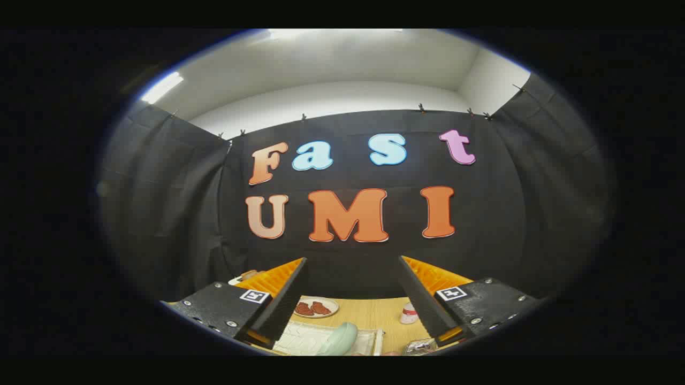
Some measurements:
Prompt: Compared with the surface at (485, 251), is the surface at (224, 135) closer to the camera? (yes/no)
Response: no

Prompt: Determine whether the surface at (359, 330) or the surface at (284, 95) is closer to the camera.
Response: surface at (359, 330)

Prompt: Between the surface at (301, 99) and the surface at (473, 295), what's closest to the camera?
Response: surface at (473, 295)

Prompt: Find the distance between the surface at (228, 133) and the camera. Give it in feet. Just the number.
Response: 4.3

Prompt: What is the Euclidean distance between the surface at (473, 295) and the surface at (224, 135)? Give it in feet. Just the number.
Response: 6.4

